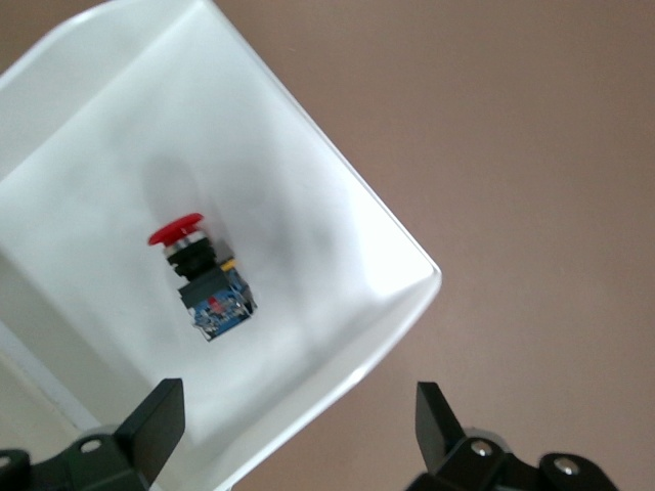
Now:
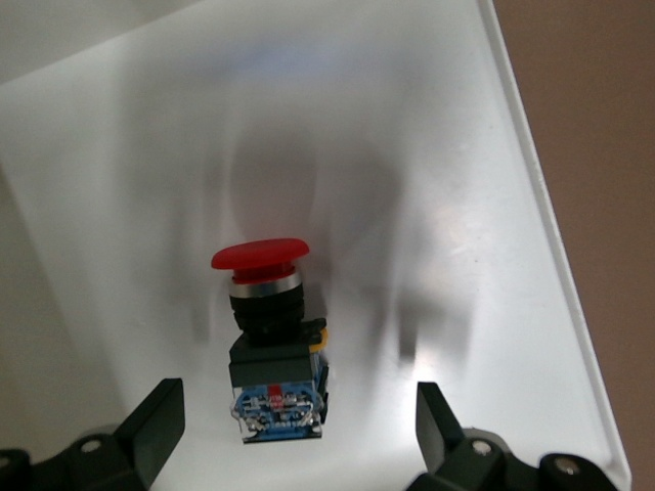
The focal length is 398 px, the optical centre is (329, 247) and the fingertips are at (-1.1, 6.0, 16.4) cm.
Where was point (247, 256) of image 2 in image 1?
[167, 231]
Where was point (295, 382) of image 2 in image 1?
[221, 290]
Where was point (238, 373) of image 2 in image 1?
[187, 300]
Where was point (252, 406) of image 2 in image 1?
[203, 316]
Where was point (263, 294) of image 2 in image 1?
[182, 247]
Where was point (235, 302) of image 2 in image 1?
[170, 259]
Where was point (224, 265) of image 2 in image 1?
[155, 241]
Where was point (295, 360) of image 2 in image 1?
[215, 277]
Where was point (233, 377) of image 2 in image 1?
[186, 303]
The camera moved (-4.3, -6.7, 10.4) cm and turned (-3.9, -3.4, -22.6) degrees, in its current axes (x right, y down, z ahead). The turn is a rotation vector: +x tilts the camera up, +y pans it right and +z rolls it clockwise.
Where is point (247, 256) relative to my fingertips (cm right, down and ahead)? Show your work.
Same point in image 1: (167, 231)
Lens distortion: small
With the camera's turn undone = (167, 231) rotated by (3.9, 3.4, 22.6) degrees = (215, 149)
Parallax in y = 149 - 256 = -107 px
Pixels from centre = 149 - 247 = -98 px
Depth = (focal length * move down - pixels from centre * move ahead) / parallax = (398 * (-6.7) - (-98) * 10.4) / (-107) = (-2666.6 - (-1019.2)) / (-107) = -1647.4 / (-107) = 15.4 cm
Right of the camera = (x - centre x) * depth / focal length = (247 - 329) * 15.4 / 398 = -3.2 cm
Down from the camera = (y - centre y) * depth / focal length = (256 - 247) * 15.4 / 398 = 0.3 cm
From the fingertips = (right, down, depth) - fingertips = (-3.2, 0.3, 15.4) - (-1.1, 6.0, 16.4) = (-2.1, -5.7, -1.0) cm
Between the fingers? no
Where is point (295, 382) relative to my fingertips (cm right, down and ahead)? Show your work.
Same point in image 1: (221, 290)
Lens distortion: small
With the camera's turn undone = (221, 290) rotated by (3.9, 3.4, 22.6) degrees = (243, 224)
Parallax in y = 224 - 382 = -158 px
Pixels from centre = 224 - 247 = -23 px
Depth = (focal length * move down - pixels from centre * move ahead) / parallax = (398 * (-6.7) - (-23) * 10.4) / (-158) = (-2666.6 - (-239.2)) / (-158) = -2427.4 / (-158) = 15.4 cm
Right of the camera = (x - centre x) * depth / focal length = (295 - 329) * 15.4 / 398 = -1.3 cm
Down from the camera = (y - centre y) * depth / focal length = (382 - 247) * 15.4 / 398 = 5.2 cm
From the fingertips = (right, down, depth) - fingertips = (-1.3, 5.2, 15.4) - (-1.1, 6.0, 16.4) = (-0.2, -0.8, -1.0) cm
Between the fingers? yes
